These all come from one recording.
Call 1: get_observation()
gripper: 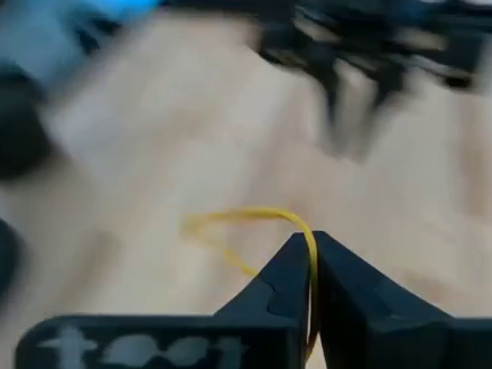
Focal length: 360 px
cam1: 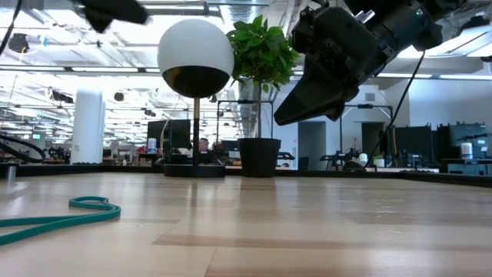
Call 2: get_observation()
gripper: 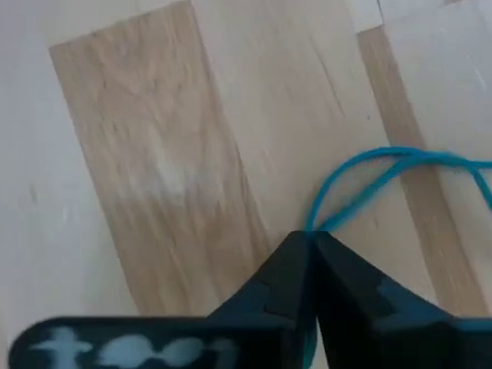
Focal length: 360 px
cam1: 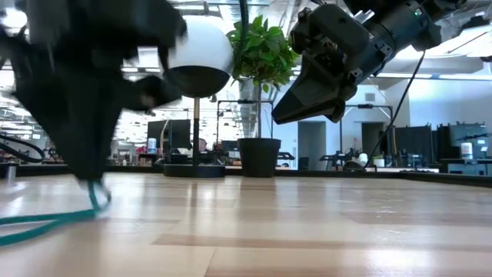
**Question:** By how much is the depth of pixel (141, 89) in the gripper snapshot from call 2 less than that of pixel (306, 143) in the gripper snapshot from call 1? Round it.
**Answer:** 0.33 m.

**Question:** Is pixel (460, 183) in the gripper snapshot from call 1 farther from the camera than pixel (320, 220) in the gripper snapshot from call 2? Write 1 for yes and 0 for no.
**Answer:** 1

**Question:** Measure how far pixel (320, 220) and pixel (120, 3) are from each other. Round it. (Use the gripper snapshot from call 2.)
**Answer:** About 0.09 m.

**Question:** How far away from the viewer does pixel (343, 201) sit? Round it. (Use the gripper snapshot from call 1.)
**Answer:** About 0.37 m.

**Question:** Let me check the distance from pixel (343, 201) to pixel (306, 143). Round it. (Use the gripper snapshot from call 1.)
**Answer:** About 0.10 m.

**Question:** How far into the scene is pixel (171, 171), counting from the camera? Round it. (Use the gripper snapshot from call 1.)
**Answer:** About 0.44 m.

